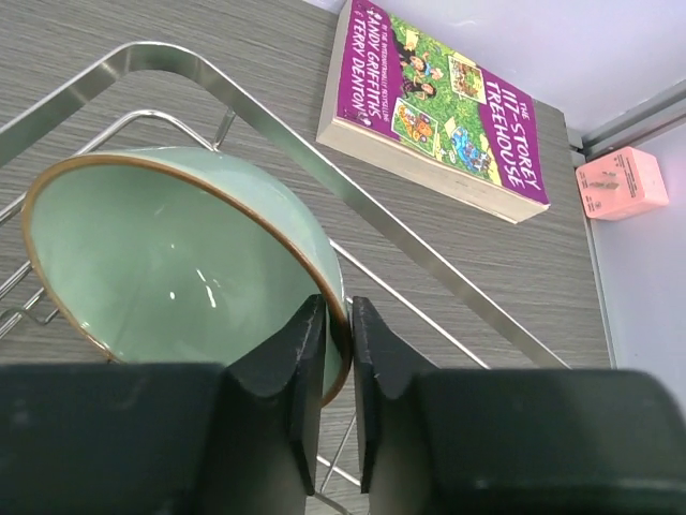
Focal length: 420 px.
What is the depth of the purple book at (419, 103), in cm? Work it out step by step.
Physical size: about 20.3 cm
Edge pixels: (334, 52), (542, 178)
Size in pixels = sqrt((542 - 334)^2 + (178 - 52)^2) = 243 px
Depth = focal length * physical size / size in pixels = 420 * 20.3 / 243 = 35.1 cm
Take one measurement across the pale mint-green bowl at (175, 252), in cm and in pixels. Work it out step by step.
Physical size: about 10.1 cm
Edge pixels: (22, 226), (343, 292)
Size in pixels = sqrt((343 - 22)^2 + (292 - 226)^2) = 328 px
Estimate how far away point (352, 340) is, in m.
0.13
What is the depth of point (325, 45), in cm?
32.9
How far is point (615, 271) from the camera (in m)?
0.47
